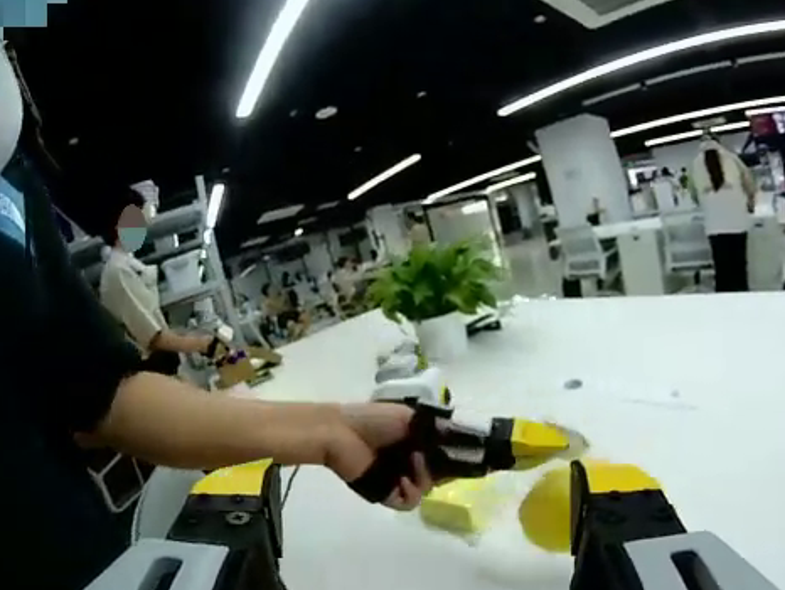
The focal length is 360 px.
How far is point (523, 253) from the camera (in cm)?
572.0
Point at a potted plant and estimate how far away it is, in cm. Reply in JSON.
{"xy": [442, 282], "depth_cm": 92.9}
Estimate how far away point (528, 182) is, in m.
5.641
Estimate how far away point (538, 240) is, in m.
5.653
